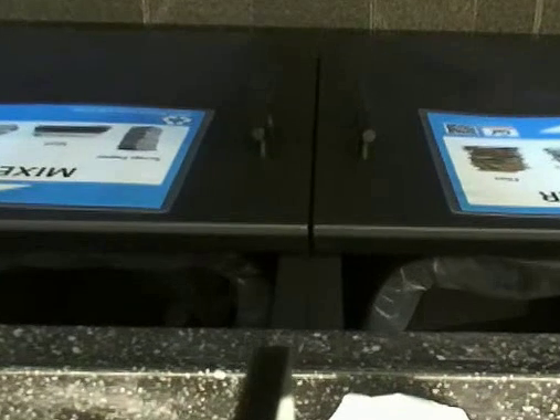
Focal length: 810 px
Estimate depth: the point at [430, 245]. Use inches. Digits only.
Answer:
19.7
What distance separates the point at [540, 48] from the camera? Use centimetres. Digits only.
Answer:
96.3
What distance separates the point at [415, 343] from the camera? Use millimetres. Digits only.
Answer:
353
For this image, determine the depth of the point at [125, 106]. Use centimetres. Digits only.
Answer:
72.6
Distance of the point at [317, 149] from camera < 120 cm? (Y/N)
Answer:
Y
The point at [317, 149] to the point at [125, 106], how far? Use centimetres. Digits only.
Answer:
19.4
